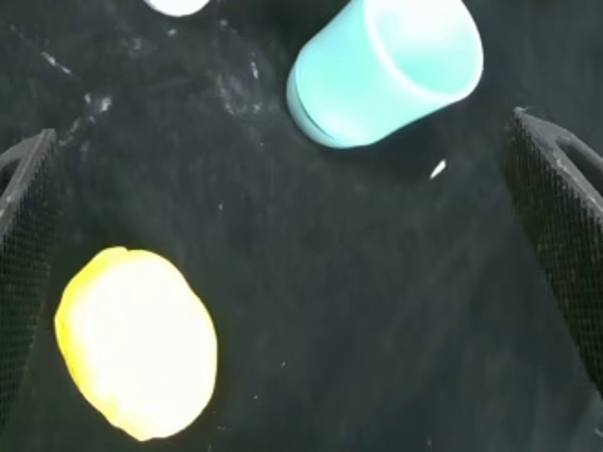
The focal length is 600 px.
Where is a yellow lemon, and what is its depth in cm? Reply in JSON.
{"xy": [133, 326], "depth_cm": 23.6}
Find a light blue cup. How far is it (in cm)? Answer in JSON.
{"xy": [390, 63], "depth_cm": 29.5}
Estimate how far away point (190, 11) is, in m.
0.356
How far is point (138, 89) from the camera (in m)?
0.331
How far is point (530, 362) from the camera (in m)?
0.390
